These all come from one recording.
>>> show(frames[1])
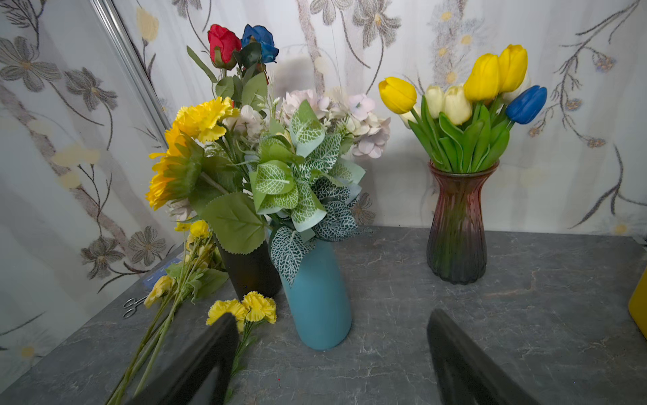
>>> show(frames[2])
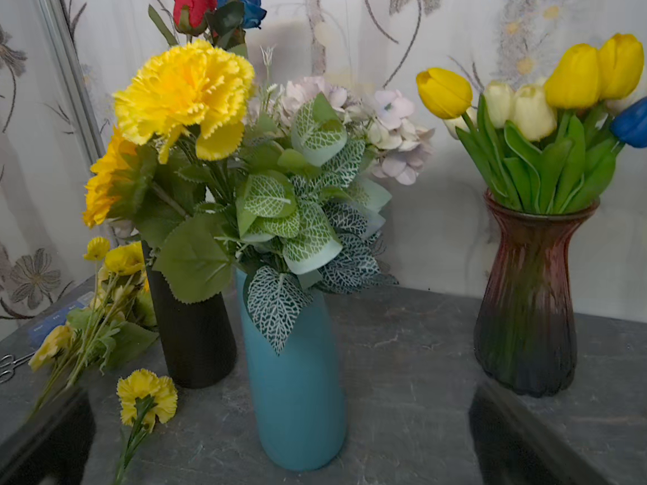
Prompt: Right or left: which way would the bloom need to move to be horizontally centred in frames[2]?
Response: left

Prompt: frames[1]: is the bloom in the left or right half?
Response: right

